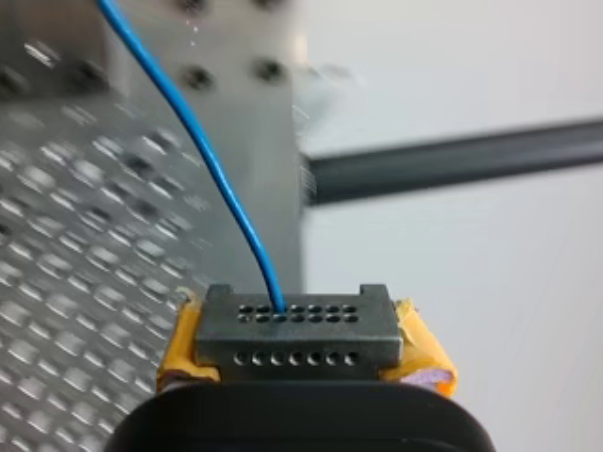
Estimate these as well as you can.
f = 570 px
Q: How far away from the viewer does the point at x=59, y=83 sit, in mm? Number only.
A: 217
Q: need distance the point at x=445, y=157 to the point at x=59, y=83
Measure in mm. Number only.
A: 193
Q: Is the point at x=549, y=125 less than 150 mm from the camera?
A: No.
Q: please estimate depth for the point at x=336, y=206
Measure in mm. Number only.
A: 297
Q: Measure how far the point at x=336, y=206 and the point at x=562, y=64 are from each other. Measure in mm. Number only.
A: 143
